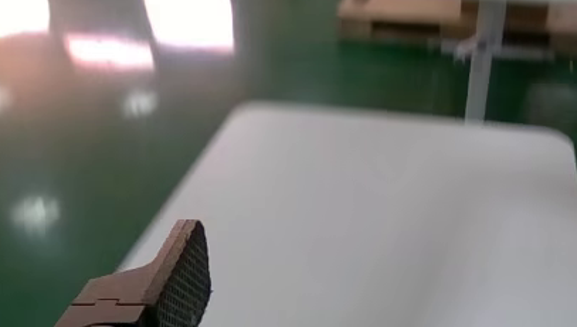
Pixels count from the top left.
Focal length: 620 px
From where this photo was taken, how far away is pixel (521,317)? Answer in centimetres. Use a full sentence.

Seen from the camera, pixel (521,317) lies at a depth of 67.9 cm.

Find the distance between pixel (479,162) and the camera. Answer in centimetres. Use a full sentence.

From the viewpoint of this photo, pixel (479,162) is 92.1 cm away.

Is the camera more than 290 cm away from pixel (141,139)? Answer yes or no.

no

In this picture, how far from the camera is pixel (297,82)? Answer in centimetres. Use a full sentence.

The z-distance from the camera to pixel (297,82) is 254.2 cm.

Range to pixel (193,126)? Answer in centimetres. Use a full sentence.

Pixel (193,126) lies at roughly 226.8 cm from the camera.

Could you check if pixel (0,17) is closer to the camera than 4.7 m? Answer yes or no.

yes

